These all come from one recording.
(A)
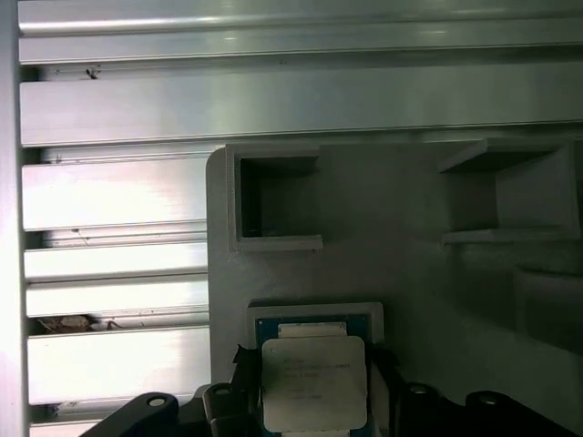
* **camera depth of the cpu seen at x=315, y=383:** 148 mm
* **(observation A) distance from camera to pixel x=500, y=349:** 165 mm
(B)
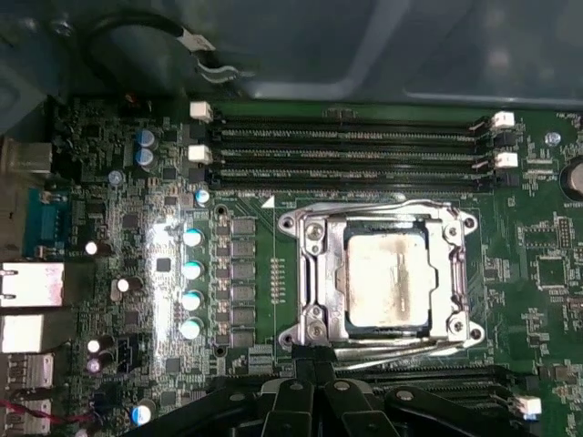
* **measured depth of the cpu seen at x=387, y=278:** 173 mm
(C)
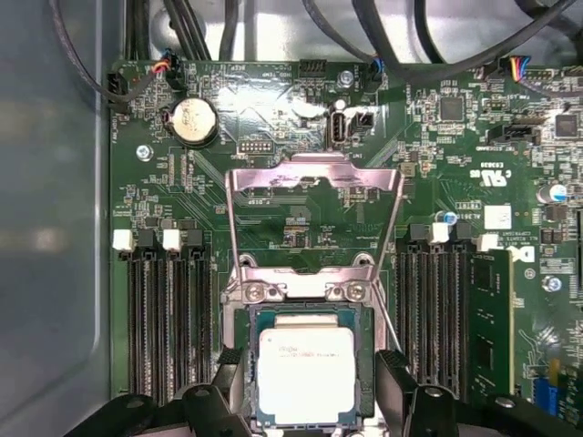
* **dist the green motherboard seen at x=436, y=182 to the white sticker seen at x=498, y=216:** 35 mm
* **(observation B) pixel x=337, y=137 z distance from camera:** 183 mm
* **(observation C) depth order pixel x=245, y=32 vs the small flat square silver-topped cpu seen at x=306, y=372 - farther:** pixel x=245, y=32
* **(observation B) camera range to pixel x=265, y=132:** 182 mm
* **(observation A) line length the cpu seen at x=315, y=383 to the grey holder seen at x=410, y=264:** 67 mm
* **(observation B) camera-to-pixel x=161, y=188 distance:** 176 mm
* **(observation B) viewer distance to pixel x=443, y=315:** 175 mm
